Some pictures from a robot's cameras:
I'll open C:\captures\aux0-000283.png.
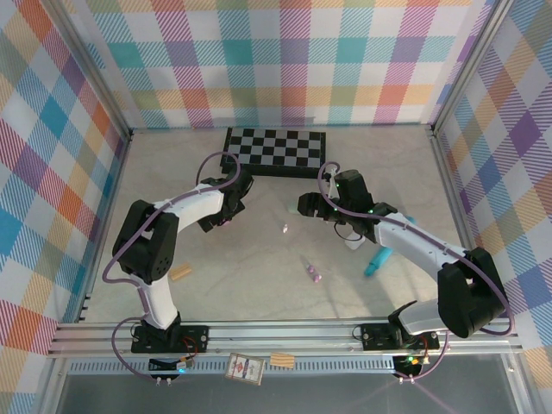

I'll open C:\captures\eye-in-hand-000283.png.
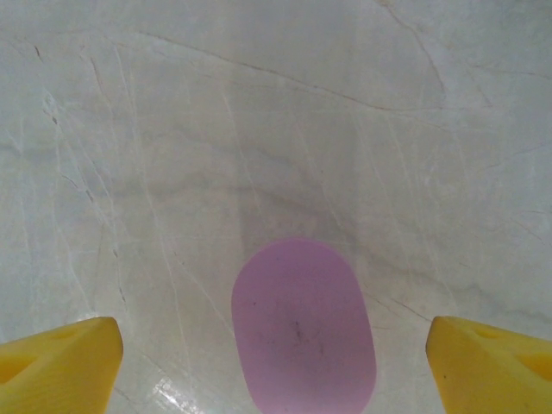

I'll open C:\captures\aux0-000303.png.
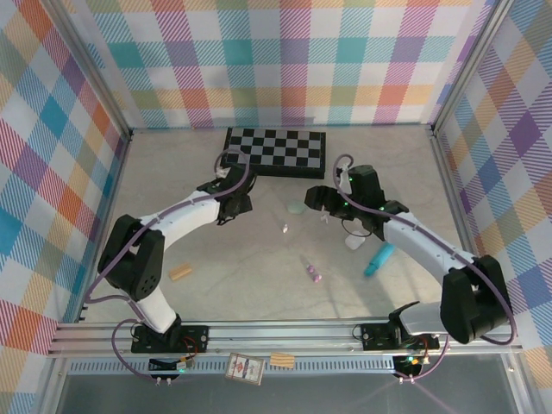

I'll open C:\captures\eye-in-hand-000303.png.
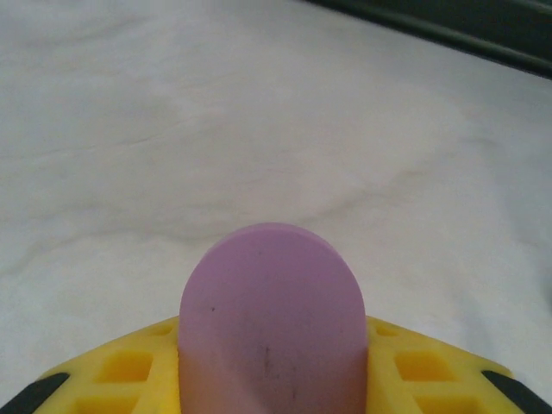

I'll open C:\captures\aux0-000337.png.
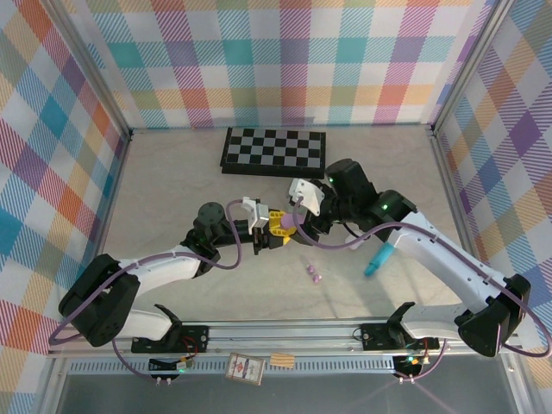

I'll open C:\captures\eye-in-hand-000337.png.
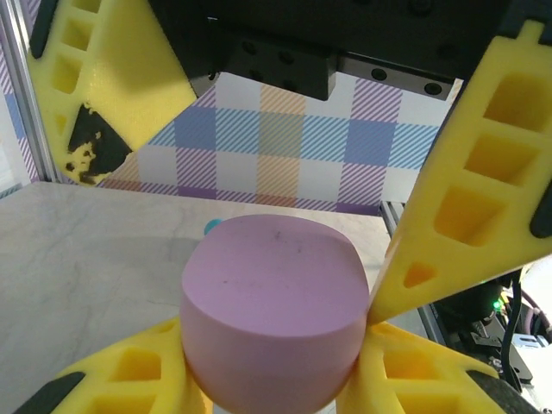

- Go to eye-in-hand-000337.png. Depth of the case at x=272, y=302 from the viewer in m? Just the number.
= 0.062
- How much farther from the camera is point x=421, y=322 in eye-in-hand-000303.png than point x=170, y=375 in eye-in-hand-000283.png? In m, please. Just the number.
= 0.049
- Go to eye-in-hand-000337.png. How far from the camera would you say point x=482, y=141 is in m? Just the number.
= 0.064
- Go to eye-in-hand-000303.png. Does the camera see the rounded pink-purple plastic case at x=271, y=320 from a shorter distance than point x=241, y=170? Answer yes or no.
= Yes
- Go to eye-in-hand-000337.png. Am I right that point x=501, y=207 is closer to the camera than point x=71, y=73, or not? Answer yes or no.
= Yes
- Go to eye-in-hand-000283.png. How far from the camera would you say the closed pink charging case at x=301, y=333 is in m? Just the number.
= 0.099
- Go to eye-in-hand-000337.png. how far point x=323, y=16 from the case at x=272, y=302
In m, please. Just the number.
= 0.090
